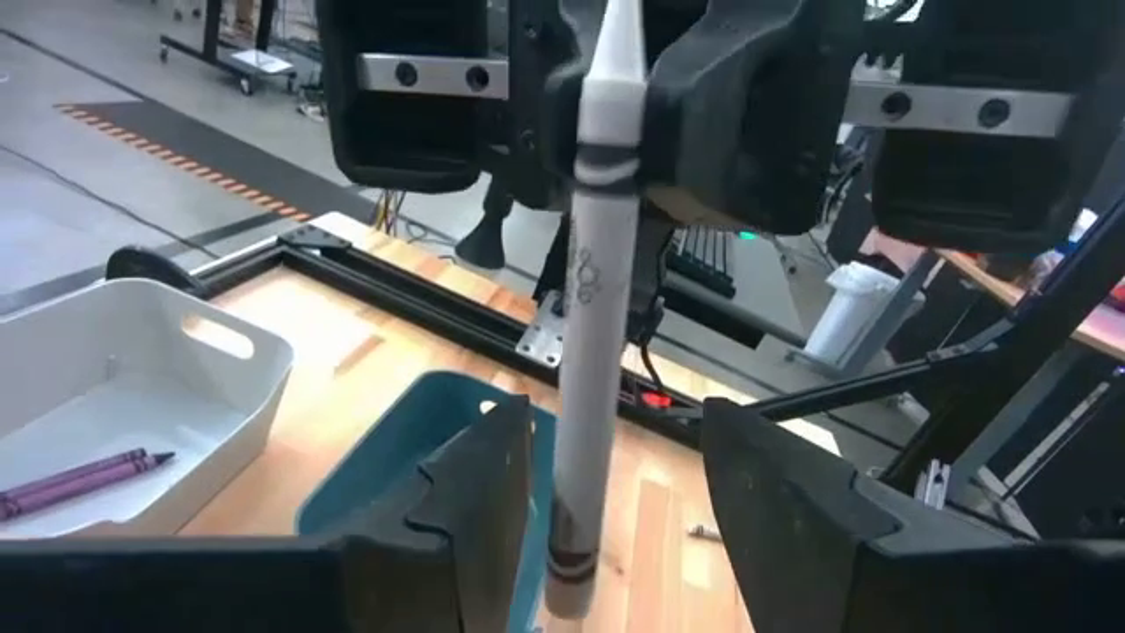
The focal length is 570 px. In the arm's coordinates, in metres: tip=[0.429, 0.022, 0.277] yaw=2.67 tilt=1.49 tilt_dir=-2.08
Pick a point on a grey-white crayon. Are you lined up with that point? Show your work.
Grey-white crayon: pixel (589, 299)
Where the gripper would land if lowered vertically: (620, 420)
Error right in the picture ≈ -0.019 m
Error up in the picture ≈ -0.018 m (measured parallel to the ground, though from here the point appears above the landing spot)
Picture right, in the arm's axes = (cos(yaw), sin(yaw)) = (cos(2.67), sin(2.67)) = (-0.891, 0.454)
Picture up, in the arm's axes = (-sin(yaw), cos(yaw)) = (-0.454, -0.891)
Move = error right × picture right + error up × picture up = -0.019 × (-0.891, 0.454) + (-0.018) × (-0.454, -0.891) = (0.025, 0.007) m
New position = tip + move = (0.429, 0.022) + (0.025, 0.007) = (0.454, 0.029) m
Distance to move = √(0.025² + 0.007²) = 0.026 m
Lined up (within 0.02 m)? 0.026 ≥ 0.02, so no
